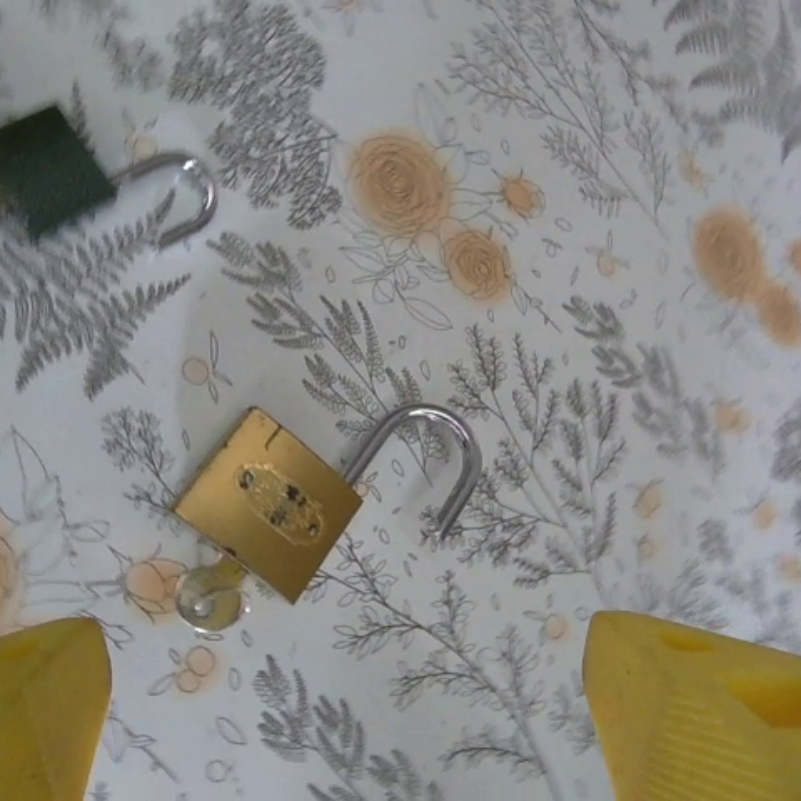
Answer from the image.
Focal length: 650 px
Left of the end effector or right of it, where's the brass padlock at (269, 501)?
=> left
what sideways move puts the gripper in line with the dark padlock at (44, 164)?
=> left 8.4 centimeters
Question for the scene: gripper goes 5.8 centimeters ahead in its facing direction — is the dark padlock at (44, 164) still beyond it? Answer yes or no.
=> yes
